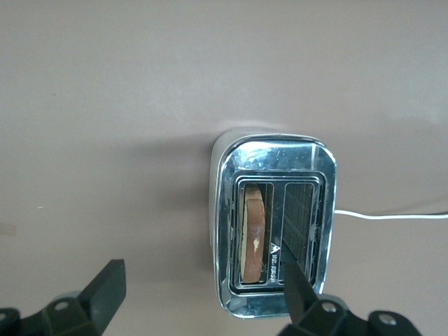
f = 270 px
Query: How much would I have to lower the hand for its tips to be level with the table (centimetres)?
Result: 35.0
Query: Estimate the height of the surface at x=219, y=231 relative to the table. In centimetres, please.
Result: 18.2
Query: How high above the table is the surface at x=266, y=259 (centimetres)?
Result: 18.0
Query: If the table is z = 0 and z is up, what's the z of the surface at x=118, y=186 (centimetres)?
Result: 0.0
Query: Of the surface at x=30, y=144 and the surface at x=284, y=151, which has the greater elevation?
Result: surface at x=284, y=151
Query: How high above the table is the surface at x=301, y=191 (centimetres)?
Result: 15.1
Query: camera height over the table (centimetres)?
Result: 50.1
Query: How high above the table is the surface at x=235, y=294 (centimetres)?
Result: 18.3
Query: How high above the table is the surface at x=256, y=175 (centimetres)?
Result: 18.4
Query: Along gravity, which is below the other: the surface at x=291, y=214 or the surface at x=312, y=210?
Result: surface at x=291, y=214
